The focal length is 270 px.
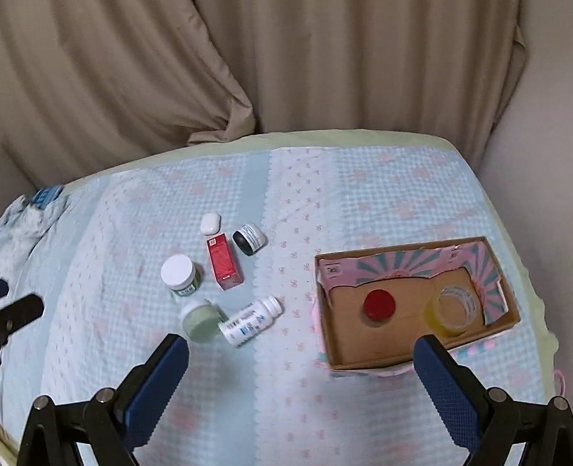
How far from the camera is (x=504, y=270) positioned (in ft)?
1.364

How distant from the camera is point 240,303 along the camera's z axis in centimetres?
46.1

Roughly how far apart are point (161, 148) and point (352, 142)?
0.688 m

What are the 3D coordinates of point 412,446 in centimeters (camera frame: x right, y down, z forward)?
(18.6, 31.2, 26.6)

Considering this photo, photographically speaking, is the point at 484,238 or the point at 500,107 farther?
the point at 500,107

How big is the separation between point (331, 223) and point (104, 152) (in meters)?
0.909

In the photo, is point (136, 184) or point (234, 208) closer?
point (234, 208)

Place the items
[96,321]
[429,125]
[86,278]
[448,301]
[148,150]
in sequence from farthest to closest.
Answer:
[148,150]
[429,125]
[86,278]
[96,321]
[448,301]

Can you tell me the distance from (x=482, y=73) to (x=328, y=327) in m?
0.861

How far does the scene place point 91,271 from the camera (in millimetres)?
546

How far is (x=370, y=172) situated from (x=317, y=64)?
1.239ft

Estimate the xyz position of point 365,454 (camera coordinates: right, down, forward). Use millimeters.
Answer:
(113, 318, 274)

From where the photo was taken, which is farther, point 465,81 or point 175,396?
point 465,81

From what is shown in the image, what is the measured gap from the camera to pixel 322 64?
675 mm

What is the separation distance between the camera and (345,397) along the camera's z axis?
1.111ft

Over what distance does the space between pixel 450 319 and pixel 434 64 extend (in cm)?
74.7

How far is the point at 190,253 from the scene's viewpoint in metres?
0.544

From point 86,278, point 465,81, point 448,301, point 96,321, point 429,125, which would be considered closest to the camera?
point 448,301

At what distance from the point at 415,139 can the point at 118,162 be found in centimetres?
106.5

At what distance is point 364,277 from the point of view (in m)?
0.434

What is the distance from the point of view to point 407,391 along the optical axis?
0.327 metres

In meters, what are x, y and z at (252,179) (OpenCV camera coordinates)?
(-0.086, -0.135, 0.661)

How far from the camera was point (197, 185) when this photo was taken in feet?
2.218
